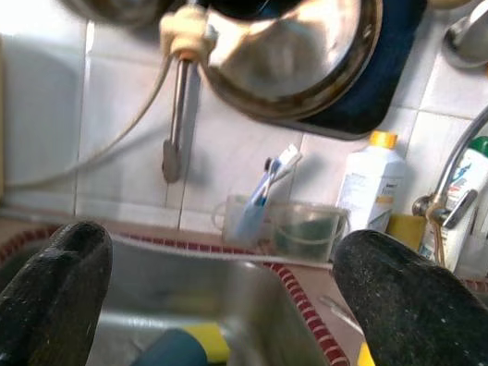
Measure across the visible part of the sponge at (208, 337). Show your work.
Actual size ≈ 7.8 cm
Edges: (198, 324), (226, 361)
Size in pixels = sqrt((226 - 198)^2 + (361 - 324)^2) = 46 px
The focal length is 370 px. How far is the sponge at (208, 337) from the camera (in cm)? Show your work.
Depth = focal length * actual size / size in pixels = 370 * 7.8 / 46 = 62.7 cm
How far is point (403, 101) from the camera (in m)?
0.659
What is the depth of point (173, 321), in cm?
64.6
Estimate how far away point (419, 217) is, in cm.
68.9
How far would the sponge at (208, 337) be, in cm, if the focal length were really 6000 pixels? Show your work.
Depth = focal length * actual size / size in pixels = 6000 * 7.8 / 46 = 1017.4 cm
